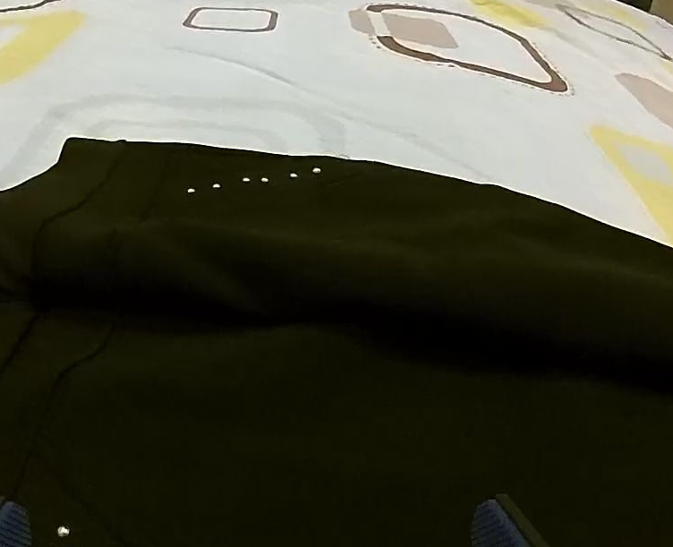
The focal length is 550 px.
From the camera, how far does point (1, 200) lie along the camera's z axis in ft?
0.84

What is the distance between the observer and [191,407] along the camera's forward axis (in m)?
0.20

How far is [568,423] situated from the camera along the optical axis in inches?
9.04

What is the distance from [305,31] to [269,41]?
62 mm

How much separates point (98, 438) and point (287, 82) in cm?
37.4

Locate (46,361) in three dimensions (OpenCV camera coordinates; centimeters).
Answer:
(-12.3, 3.6, 20.9)

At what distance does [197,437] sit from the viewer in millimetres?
195

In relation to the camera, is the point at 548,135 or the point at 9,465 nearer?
the point at 9,465

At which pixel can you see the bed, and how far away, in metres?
[264,72], 0.489 metres

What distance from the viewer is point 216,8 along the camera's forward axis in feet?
2.13

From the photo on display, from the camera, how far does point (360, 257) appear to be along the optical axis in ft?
0.82

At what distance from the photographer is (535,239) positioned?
316 millimetres

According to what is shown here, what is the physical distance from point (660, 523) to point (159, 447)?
0.22 metres

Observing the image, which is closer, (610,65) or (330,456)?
(330,456)

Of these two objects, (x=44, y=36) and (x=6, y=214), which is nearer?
(x=6, y=214)

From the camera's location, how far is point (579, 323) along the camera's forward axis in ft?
0.83

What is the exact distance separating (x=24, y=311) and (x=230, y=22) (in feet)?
1.63

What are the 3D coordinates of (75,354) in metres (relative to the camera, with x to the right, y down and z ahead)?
(-0.111, 0.033, 0.214)
